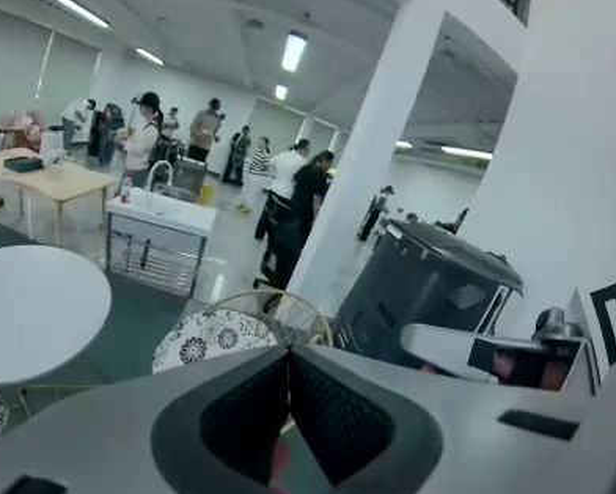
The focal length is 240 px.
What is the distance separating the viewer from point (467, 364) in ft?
0.453

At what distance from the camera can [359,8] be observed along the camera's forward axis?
1.469 metres

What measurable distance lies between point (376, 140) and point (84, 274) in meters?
1.412

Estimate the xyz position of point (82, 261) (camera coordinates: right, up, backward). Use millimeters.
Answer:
(-674, -60, -542)

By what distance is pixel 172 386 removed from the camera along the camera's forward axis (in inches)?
2.50

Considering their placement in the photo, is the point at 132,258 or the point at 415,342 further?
the point at 132,258

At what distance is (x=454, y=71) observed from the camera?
6.015 feet

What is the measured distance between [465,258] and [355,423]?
906 mm

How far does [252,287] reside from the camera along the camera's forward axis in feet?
7.785

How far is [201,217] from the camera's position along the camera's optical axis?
1.543 meters

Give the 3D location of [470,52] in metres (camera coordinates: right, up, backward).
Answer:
(1.227, 1.380, -1.236)

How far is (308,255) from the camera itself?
1535 mm

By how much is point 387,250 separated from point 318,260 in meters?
0.537

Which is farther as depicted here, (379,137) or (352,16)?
(352,16)

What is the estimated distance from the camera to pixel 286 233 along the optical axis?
6.054 feet

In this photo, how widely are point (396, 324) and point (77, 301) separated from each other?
3.365ft

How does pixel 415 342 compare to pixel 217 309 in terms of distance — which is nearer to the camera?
pixel 415 342
